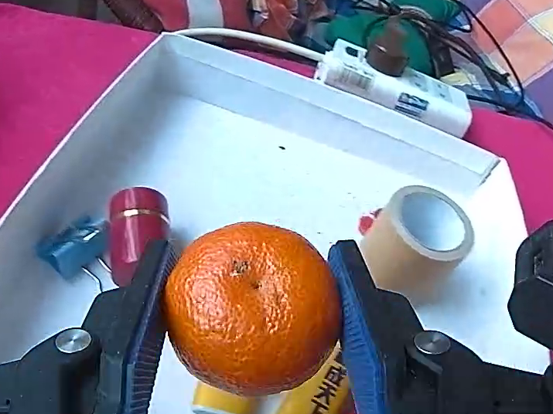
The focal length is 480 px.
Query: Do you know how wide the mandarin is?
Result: I'd estimate 1.5 inches.
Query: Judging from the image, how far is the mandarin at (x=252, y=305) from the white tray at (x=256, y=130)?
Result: Somewhere around 8.9 inches.
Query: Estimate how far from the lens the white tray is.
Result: Somewhere near 12.3 inches.
